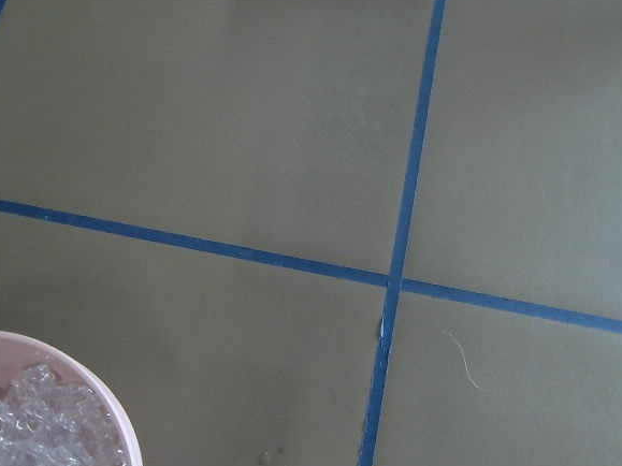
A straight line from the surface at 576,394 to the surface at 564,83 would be 0.266 m long.
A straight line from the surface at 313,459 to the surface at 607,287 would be 0.268 m long.
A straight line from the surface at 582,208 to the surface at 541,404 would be 0.163 m long.
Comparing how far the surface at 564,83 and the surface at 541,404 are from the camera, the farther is the surface at 564,83.
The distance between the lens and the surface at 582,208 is 0.416 m.
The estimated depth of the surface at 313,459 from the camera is 0.361 m.
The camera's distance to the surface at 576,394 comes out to 0.377 m.
